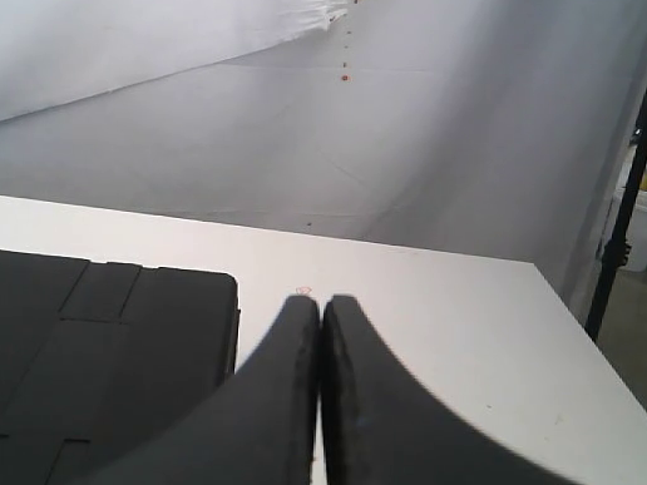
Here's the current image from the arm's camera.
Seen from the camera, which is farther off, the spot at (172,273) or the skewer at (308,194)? no skewer visible
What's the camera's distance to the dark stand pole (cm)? 96.2
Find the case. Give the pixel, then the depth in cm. (52,362), 36.8 centimeters
